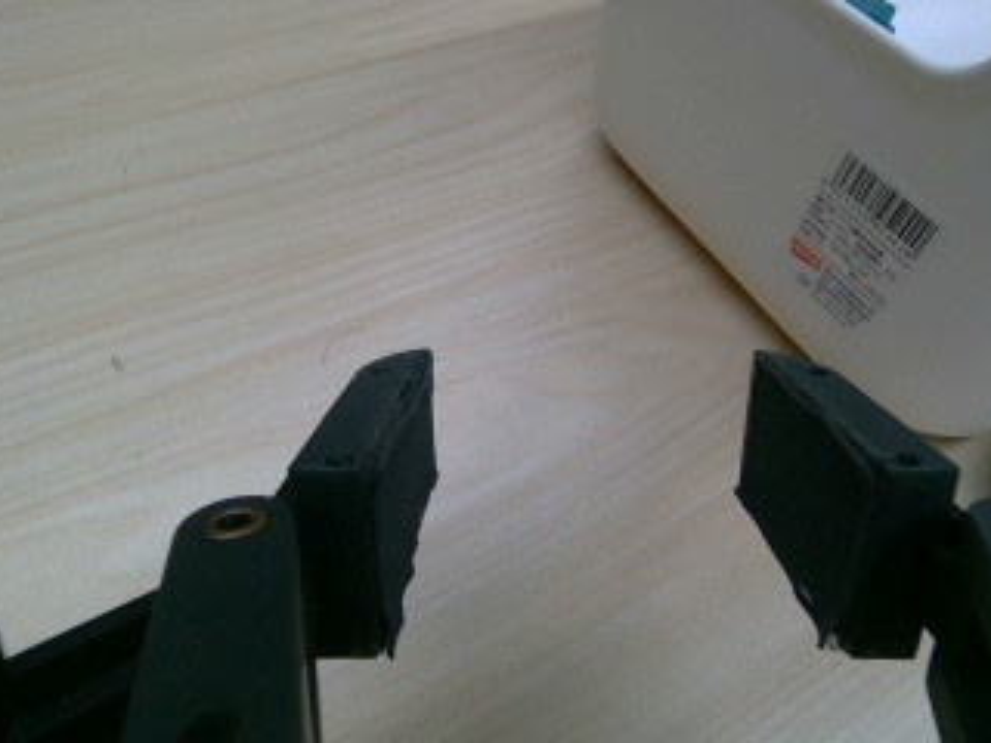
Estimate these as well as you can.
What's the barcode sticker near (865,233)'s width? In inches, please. 1.0
